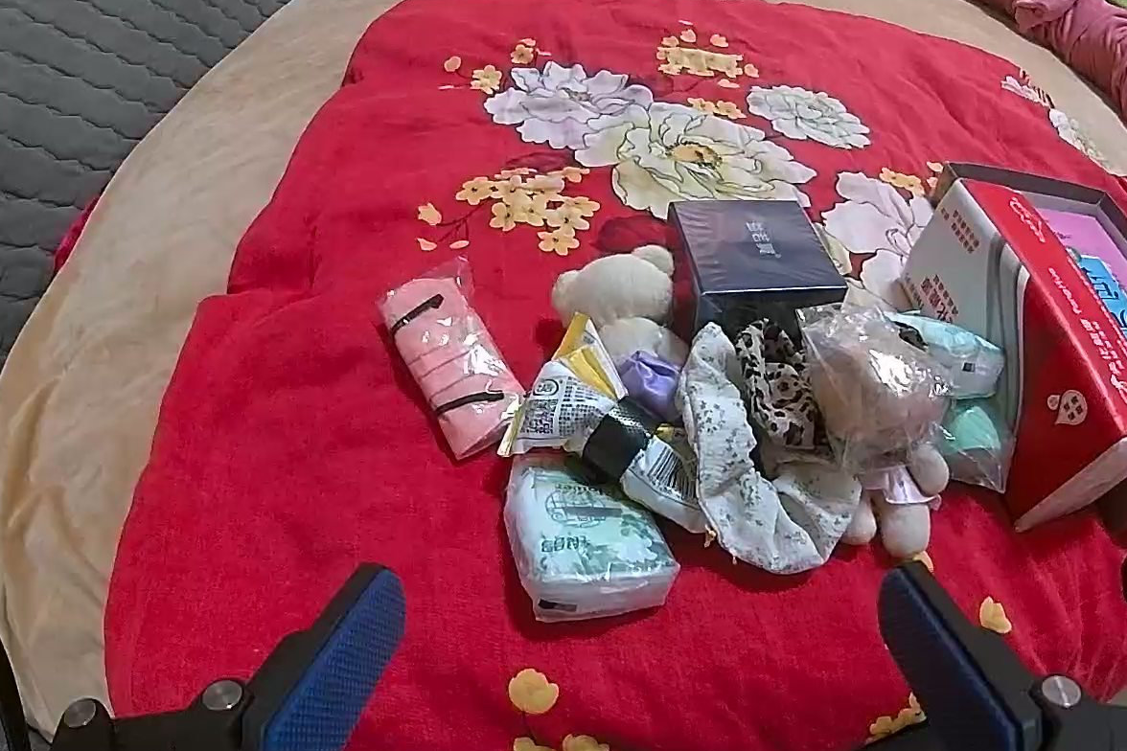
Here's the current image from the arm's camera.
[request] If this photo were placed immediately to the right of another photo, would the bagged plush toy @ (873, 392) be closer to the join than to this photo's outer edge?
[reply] no
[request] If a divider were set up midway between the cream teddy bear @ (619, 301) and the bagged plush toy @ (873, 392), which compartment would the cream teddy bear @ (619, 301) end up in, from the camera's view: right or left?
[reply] left
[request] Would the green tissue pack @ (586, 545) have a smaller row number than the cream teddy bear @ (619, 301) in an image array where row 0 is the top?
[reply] no
